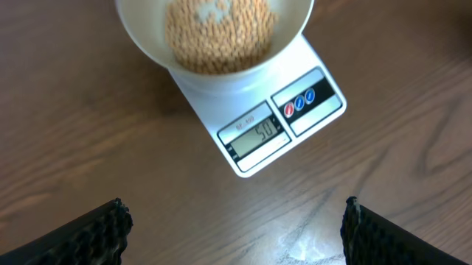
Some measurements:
the scale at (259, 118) L/R of the jaws	right
the display left-right offset relative to the gripper (meters; count right as positive)	0.029
TCP to the scale along tool axis (meters)	0.177
gripper advance to level with the display (meters)	0.171
